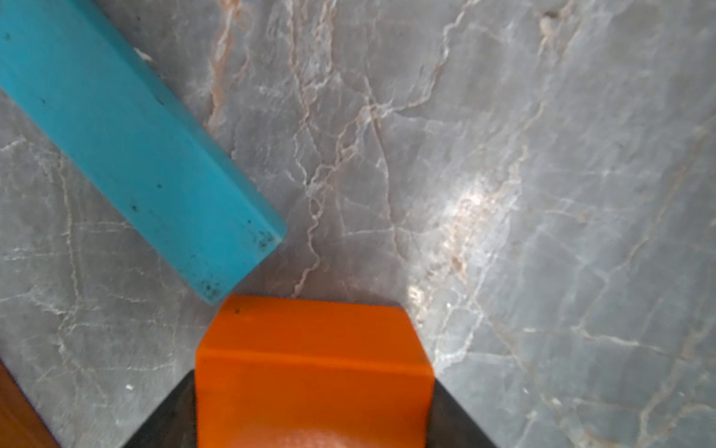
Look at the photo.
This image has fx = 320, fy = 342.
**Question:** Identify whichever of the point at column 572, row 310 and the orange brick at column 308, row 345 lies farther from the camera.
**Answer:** point at column 572, row 310

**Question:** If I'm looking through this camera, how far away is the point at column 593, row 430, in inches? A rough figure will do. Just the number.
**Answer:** 5

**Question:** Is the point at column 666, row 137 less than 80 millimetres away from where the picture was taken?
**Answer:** nope

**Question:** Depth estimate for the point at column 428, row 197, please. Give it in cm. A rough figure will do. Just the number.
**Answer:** 10

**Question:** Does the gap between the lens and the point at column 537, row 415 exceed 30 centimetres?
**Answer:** nope

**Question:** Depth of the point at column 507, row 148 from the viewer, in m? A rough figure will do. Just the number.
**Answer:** 0.10

